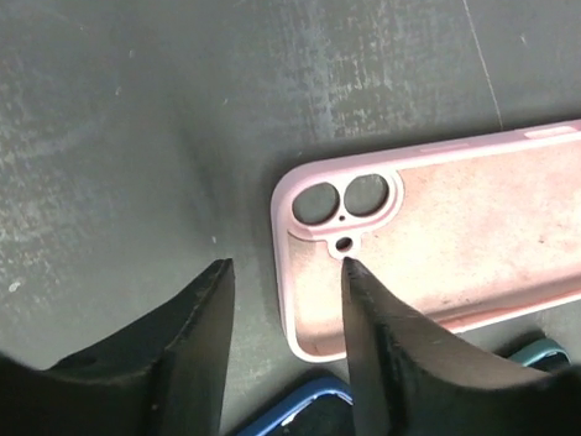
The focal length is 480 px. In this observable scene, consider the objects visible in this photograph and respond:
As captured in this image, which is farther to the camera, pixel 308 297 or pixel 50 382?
pixel 308 297

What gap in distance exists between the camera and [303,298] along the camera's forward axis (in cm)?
17.8

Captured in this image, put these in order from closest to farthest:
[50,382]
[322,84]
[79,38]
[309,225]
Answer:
[50,382]
[79,38]
[322,84]
[309,225]

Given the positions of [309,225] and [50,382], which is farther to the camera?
[309,225]

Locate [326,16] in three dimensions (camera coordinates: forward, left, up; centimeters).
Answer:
(13.6, -1.0, 5.7)

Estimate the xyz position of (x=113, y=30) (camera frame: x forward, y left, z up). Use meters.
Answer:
(0.124, 0.046, 0.049)

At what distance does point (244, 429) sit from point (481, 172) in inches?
5.44

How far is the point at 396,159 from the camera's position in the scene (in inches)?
6.18

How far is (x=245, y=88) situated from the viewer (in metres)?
0.139

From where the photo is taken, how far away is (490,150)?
16.3 cm

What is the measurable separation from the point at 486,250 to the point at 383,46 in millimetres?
92

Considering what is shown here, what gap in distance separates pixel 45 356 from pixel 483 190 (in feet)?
0.542

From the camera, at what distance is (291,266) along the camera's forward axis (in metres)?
0.170

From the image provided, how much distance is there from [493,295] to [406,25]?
0.384ft

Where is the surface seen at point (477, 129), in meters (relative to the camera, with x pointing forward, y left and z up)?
(0.165, -0.064, 0.031)

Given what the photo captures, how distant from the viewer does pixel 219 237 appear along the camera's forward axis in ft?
0.522

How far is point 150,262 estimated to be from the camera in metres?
0.157

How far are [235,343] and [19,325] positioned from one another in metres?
0.073

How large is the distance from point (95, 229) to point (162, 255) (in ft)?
0.073

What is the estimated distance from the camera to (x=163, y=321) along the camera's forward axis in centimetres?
9.4

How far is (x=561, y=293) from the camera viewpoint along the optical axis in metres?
0.203

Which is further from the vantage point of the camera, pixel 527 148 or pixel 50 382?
pixel 527 148

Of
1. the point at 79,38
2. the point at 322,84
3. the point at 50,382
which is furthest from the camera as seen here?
the point at 322,84
